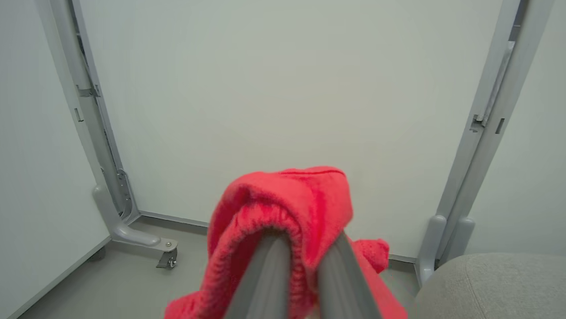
### Farther one, the spot at (344, 281) or the spot at (174, 95)?
The spot at (174, 95)

### Can you tell if the spot at (529, 100) is more than 20 cm away from the camera? (Y/N)
Y

### Can you tell how far the spot at (491, 37) is from the camera?
45 cm

### Camera distance of the spot at (152, 258)?
79 cm

### The spot at (319, 236) — depth?
7 cm

